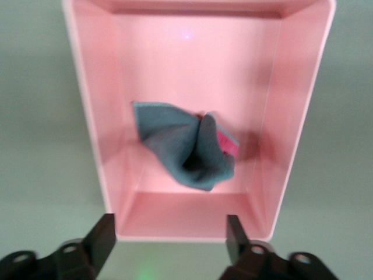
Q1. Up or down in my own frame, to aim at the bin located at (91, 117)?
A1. up

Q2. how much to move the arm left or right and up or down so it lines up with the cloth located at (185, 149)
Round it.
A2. 0 in to the right, 1 in up

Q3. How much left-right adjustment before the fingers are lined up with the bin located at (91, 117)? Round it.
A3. 4 in to the left

